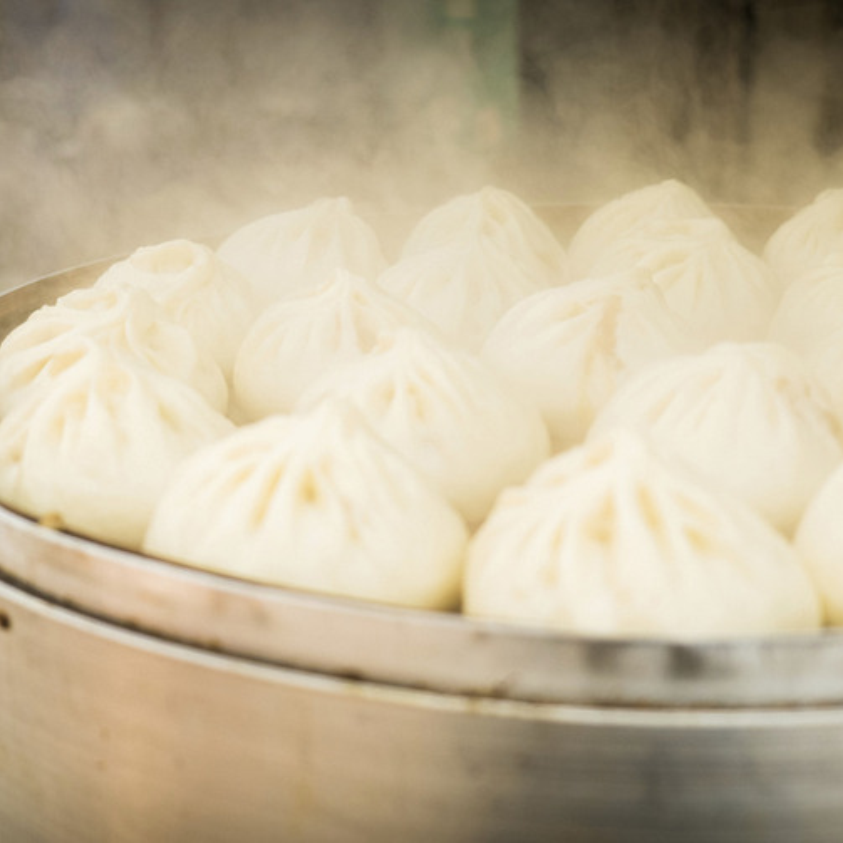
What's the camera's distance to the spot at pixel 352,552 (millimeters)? about 426 millimeters
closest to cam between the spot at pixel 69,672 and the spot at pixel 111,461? the spot at pixel 69,672
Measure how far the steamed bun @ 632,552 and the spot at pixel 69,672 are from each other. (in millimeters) about 146 millimeters
